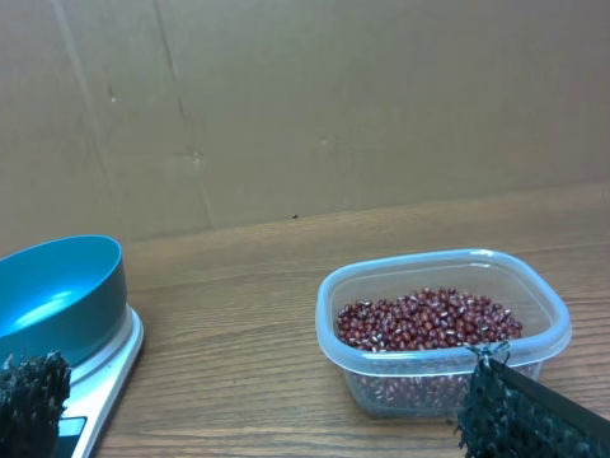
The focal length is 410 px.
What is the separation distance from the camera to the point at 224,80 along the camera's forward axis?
0.557 m

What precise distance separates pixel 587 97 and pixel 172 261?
0.592 meters

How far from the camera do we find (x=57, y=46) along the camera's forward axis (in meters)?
0.538

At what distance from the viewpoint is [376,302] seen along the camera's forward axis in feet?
1.156

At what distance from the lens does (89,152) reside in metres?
0.601

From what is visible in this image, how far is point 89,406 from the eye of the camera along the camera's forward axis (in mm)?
313

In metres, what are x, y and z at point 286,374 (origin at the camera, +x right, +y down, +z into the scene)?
(-0.016, 0.123, 0.349)

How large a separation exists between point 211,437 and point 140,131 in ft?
1.466

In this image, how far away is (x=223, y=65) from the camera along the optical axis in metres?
0.550

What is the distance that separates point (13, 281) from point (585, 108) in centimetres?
71.8

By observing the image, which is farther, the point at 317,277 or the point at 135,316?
the point at 317,277

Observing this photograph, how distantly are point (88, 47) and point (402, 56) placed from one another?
1.388ft

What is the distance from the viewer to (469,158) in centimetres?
59.8

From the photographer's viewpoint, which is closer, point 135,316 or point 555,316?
point 555,316

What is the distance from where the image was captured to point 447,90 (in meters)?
0.560

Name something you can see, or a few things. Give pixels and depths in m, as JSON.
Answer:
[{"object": "beans", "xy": [427, 318], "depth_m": 0.319}]

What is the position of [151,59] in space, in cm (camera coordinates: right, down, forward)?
(-21.0, -23.3, 54.7)

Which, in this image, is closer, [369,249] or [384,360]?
[384,360]
